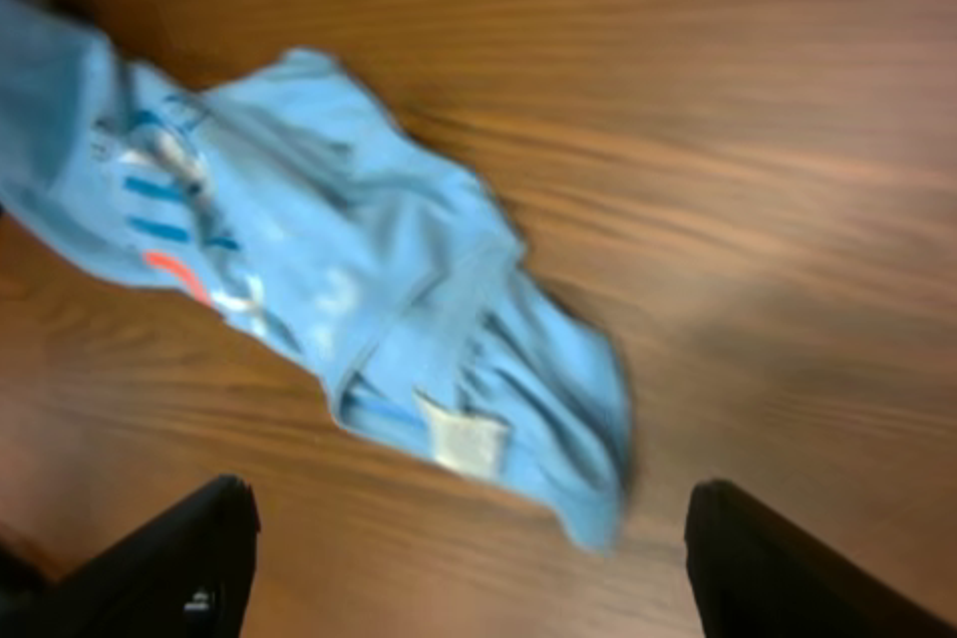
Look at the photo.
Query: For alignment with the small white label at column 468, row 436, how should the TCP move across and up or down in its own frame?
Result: Left by 0.002 m and down by 0.122 m
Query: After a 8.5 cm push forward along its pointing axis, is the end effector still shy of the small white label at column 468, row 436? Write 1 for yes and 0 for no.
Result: 1
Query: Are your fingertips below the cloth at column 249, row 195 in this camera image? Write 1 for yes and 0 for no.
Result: 1
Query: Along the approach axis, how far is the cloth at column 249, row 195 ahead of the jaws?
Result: 0.237 m
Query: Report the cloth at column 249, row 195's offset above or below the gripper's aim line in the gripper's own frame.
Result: Down by 0.027 m
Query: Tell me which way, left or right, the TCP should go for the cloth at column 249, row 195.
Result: Left
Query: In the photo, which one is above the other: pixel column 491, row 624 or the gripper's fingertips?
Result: The gripper's fingertips
